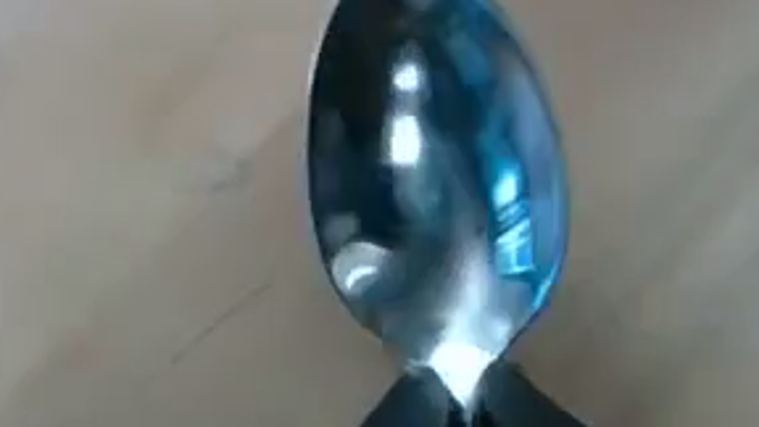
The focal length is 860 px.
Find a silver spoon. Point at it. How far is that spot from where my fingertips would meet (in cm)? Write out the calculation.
Where the fingertips would meet: at (467, 410), depth ≈ 11.0 cm
Silver spoon: at (433, 151), depth ≈ 11.6 cm
Ahead = object depth − fingertip depth = 11.6 − 11.0 = 0.6 cm
Right of the fingertips ≈ -0.4 cm
Down from the fingertips ≈ -3.4 cm
Straight-line distance = √(ahead² + right² + down²) = √(0.6² + (-0.4)² + (-3.4)²) = 3.5 cm
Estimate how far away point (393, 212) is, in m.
0.117
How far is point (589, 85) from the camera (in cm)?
12.6
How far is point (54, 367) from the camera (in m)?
0.126
